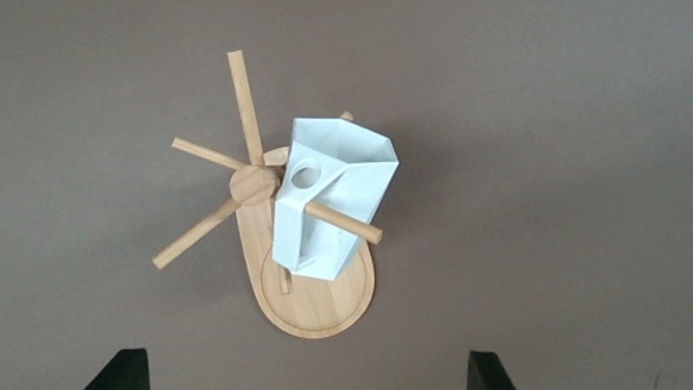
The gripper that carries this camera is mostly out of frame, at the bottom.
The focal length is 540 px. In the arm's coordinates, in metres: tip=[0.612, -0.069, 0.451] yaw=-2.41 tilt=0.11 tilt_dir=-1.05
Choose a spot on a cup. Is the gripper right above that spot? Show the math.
Cup: at (336, 206)
Where the gripper would land: (322, 266)
Gap right in the picture ≈ 0.011 m
Gap up in the picture ≈ 0.047 m
Picture right, in the arm's axes = (cos(yaw), sin(yaw)) = (cos(-2.41), sin(-2.41)) = (-0.744, -0.668)
Picture up, in the arm's axes = (-sin(yaw), cos(yaw)) = (0.668, -0.744)
Move = gap right × picture right + gap up × picture up = 0.011 × (-0.744, -0.668) + 0.047 × (0.668, -0.744) = (0.023, -0.042) m
New position = tip + move = (0.612, -0.069) + (0.023, -0.042) = (0.635, -0.111) m
Length of the move = √(0.023² + (-0.042)²) = 0.048 m
Lined up (within 0.02 m)? 0.048 ≥ 0.02, so no
